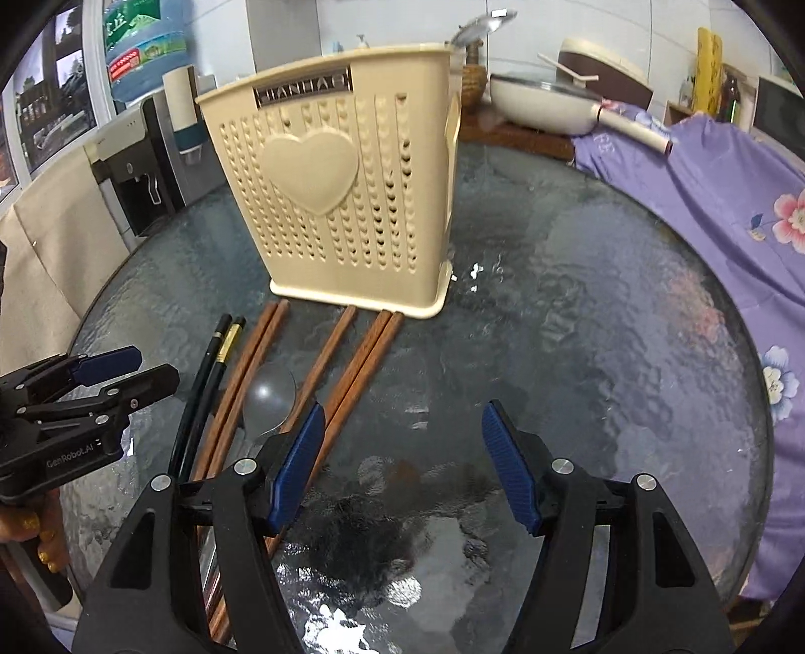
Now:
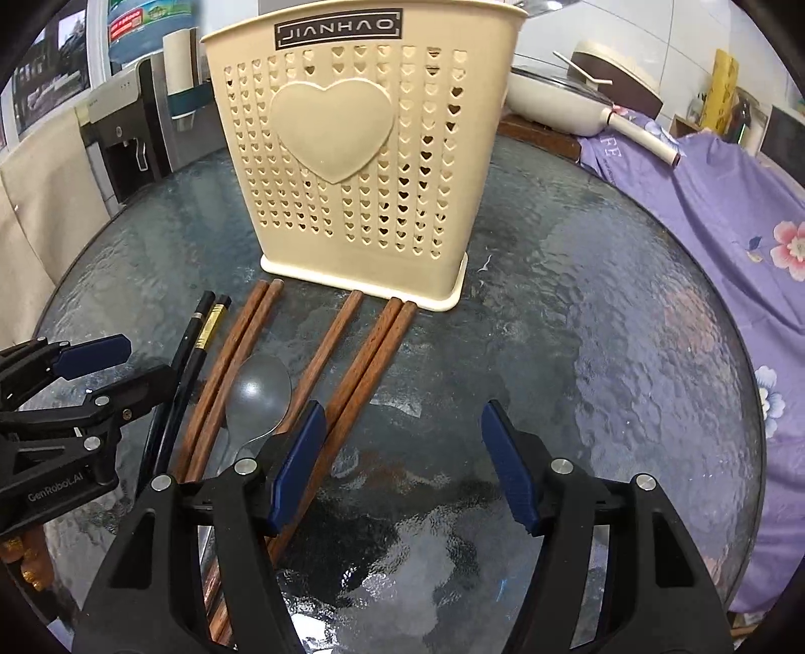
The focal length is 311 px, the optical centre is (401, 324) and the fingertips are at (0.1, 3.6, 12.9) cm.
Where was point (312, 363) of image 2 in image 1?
[314, 369]
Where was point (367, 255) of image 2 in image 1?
[357, 274]
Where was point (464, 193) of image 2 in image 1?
[427, 215]
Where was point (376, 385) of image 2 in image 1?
[368, 385]
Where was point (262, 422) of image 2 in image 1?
[272, 422]
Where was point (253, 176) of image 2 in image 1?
[255, 214]
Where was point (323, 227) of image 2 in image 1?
[317, 252]
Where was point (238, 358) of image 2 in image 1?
[252, 369]
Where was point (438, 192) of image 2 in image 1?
[405, 216]
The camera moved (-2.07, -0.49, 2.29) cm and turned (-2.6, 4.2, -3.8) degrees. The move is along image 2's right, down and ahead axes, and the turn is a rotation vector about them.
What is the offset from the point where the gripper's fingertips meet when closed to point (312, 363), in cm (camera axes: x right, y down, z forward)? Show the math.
In image 1: (314, 369)
Lens distortion: small
Without the rotation = (314, 369) rotated by (2.6, -4.2, 3.8) degrees = (287, 349)
Disparity in x = 287 - 312 = -25 px
Pixels from centre = 287 - 401 = -114 px
Depth = (focal length × move right - pixels from centre × move ahead) / disparity = (311 × (-2.07) - (-114) × 2.29) / (-25) = (-643.77 - (-261.06)) / (-25) = -382.71 / (-25) = 15.3 cm
Right of the camera = (x - centre x) × depth / focal length = (312 - 401) × 15.3 / 311 = -4.4 cm
Down from the camera = (y - centre y) × depth / focal length = (363 - 324) × 15.3 / 311 = 1.9 cm
Offset = (right, down, depth) - fingertips = (-4.4, 1.9, 15.3) - (0.1, 3.6, 12.9) = (-4.5, -1.7, 2.4) cm
If I closed now, would that point be between the fingertips? no
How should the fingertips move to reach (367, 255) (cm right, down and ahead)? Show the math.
In image 1: (357, 274)
Lens distortion: small
Without the rotation = (357, 274) rotated by (2.6, -4.2, 3.8) degrees = (337, 255)
Disparity in x = 337 - 367 = -30 px
Pixels from centre = 337 - 401 = -64 px
Depth = (focal length × move right - pixels from centre × move ahead) / disparity = (311 × (-2.07) - (-64) × 2.29) / (-30) = (-643.77 - (-146.56)) / (-30) = -497.21 / (-30) = 16.6 cm
Right of the camera = (x - centre x) × depth / focal length = (367 - 401) × 16.6 / 311 = -1.8 cm
Down from the camera = (y - centre y) × depth / focal length = (255 - 324) × 16.6 / 311 = -3.7 cm
Offset = (right, down, depth) - fingertips = (-1.8, -3.7, 16.6) - (0.1, 3.6, 12.9) = (-1.9, -7.3, 3.7) cm
If I closed now, would that point be between the fingertips? no
